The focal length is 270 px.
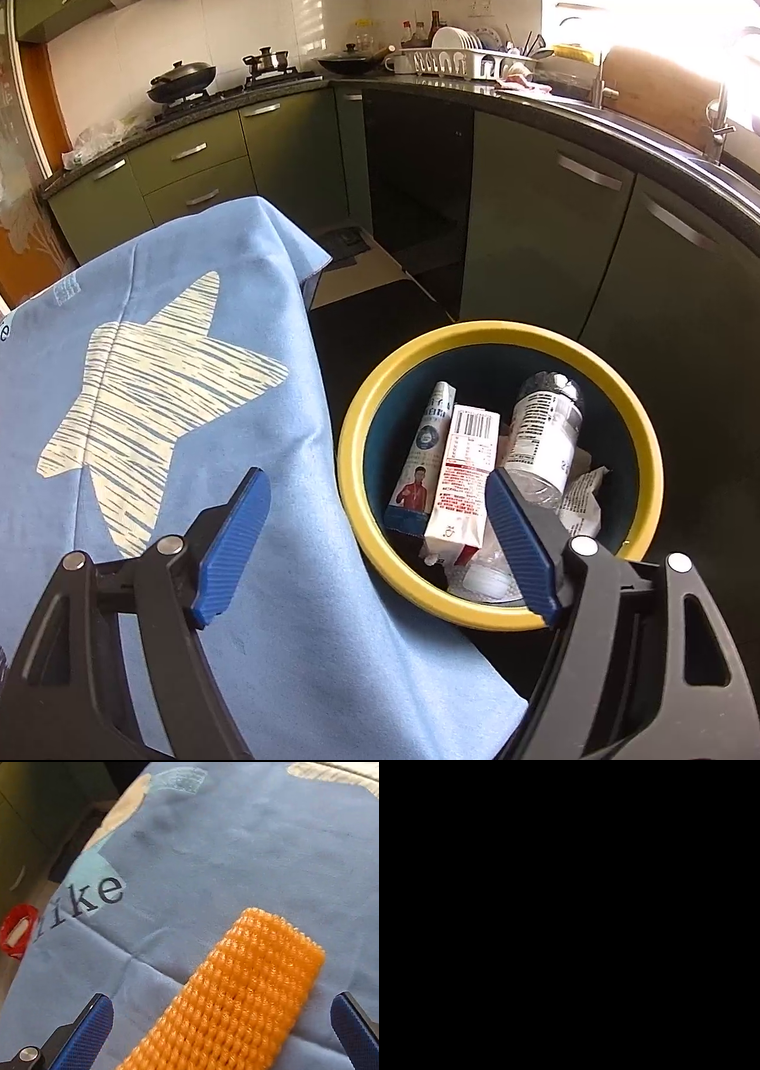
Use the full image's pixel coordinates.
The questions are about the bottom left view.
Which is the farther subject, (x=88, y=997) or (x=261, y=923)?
(x=88, y=997)

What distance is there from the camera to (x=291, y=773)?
0.800 ft

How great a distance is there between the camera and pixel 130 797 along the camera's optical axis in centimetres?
25.8

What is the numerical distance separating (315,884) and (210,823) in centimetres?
10.3

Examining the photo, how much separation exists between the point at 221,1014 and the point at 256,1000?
20mm

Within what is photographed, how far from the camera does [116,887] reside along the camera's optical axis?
20.3 centimetres

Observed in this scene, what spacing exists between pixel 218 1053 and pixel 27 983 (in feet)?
0.502

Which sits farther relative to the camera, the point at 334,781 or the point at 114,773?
the point at 114,773

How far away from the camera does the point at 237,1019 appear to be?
5.04 inches

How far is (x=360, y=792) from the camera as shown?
0.212m

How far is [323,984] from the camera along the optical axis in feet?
0.479

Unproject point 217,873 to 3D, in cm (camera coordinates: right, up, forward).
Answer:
(2.1, 3.2, 20.1)

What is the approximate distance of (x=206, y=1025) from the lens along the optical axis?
12.9 cm

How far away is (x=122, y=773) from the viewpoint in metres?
1.194

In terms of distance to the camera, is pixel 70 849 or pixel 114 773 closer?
pixel 114 773

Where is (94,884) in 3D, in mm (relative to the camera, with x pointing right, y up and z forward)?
(-76, 24, 203)

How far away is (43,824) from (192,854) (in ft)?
4.404
